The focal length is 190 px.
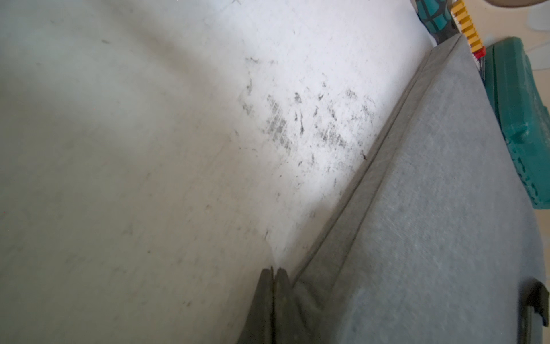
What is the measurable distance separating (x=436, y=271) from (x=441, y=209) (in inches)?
1.70

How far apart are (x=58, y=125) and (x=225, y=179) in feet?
0.20

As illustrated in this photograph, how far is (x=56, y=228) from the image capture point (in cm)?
6.5

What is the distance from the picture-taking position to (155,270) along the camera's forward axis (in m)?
0.08

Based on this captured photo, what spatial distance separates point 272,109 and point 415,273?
120 millimetres

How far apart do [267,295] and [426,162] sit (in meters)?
0.15

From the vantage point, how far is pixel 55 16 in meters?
0.07

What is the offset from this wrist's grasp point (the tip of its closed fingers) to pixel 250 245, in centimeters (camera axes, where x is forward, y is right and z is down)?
(0.2, -1.2, -1.5)

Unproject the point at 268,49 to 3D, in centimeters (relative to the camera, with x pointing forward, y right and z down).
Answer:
(12.0, -0.4, -7.1)

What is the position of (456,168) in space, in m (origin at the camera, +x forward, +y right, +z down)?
(0.164, 0.156, -0.002)

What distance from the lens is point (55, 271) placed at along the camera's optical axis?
63mm

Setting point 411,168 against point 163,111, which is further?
point 411,168

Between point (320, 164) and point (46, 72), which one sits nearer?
point (46, 72)

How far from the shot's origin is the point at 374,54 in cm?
18.3

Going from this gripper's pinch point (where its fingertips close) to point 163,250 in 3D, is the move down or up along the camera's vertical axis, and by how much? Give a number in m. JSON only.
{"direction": "up", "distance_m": 0.020}

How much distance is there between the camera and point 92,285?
0.07m

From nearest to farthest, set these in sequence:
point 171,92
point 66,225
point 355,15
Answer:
point 66,225, point 171,92, point 355,15

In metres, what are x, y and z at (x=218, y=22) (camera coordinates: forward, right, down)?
(0.105, -0.030, -0.077)

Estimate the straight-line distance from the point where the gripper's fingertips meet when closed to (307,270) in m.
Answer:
0.02

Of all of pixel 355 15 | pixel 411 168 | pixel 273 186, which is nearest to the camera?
pixel 273 186

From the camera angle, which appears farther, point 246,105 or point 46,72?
point 246,105

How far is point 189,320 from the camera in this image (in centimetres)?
8.0

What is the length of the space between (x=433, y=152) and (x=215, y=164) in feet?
0.55

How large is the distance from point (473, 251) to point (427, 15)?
0.27m

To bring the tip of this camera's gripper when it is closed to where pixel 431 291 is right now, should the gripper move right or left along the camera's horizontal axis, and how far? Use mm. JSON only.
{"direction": "right", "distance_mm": 90}

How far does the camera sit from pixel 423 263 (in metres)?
0.11

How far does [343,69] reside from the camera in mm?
155
